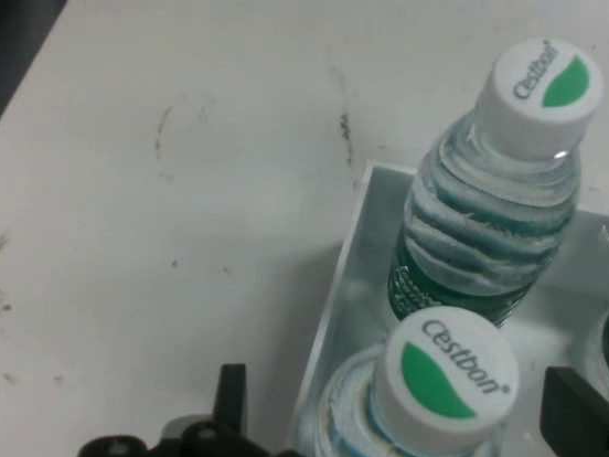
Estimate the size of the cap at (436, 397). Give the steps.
True size ≈ 3.8 cm
Edge pixels: (408, 448), (482, 316)
Size in pixels = √((482 - 408)² + (448 - 316)²) = 151 px
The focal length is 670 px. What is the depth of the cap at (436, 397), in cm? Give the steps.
Distance = focal length · true size / size in pixels = 670 · 3.8 / 151 = 16.9 cm
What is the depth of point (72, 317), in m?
0.376
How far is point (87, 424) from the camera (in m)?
0.348
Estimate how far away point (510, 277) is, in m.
0.256
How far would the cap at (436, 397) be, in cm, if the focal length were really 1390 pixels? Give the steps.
Distance = focal length · true size / size in pixels = 1390 · 3.8 / 151 = 35.0 cm
